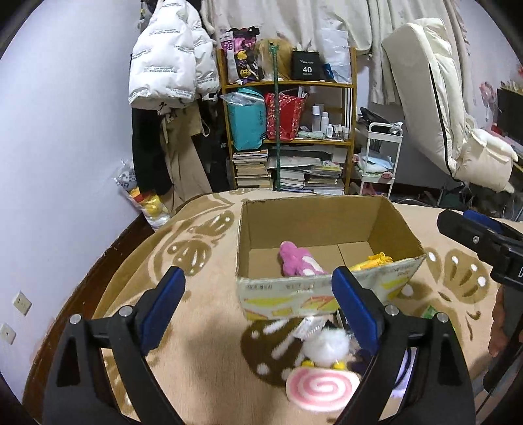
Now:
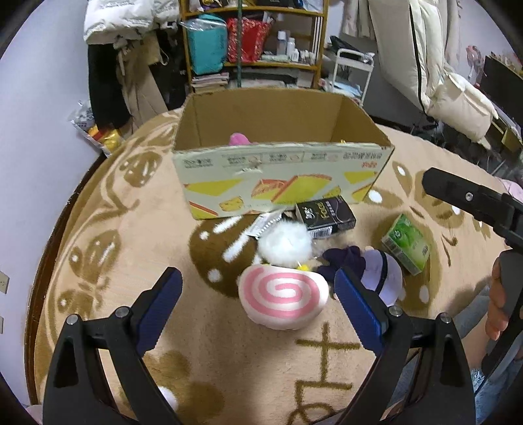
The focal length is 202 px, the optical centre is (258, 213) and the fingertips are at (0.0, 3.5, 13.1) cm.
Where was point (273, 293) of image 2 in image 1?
[314, 388]
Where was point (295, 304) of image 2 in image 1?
[331, 396]
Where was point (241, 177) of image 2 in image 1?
[294, 296]
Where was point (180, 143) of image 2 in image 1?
[241, 266]
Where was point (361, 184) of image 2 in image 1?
[395, 287]
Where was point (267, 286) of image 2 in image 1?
[310, 383]
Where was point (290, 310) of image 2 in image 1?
[327, 400]
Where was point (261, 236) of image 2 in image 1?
[306, 340]
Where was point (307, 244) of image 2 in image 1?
[345, 347]
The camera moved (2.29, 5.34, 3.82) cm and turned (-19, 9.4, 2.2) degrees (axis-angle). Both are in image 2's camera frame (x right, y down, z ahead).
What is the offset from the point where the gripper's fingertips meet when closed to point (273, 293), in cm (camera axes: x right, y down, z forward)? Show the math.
Same point in image 1: (314, 388)
Lens distortion: too large to triangulate
Depth ≈ 16.1 cm
Right of the camera ≈ 1.2 cm
Down from the camera ≈ 6.7 cm
Offset = (right, down, depth) - fingertips = (1.2, 6.7, 16.1) - (0.0, 3.5, 13.1) = (1.2, 3.2, 3.0) cm
Is that point where the fingertips would close? no
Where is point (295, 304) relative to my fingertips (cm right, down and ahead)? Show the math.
Same point in image 1: (331, 396)
Lens distortion: too large to triangulate
Depth ≈ 15.3 cm
Right of the camera ≈ 3.0 cm
Down from the camera ≈ 7.5 cm
Offset = (right, down, depth) - fingertips = (3.0, 7.5, 15.3) - (0.0, 3.5, 13.1) = (3.0, 4.0, 2.2) cm
Is that point where the fingertips would close? no
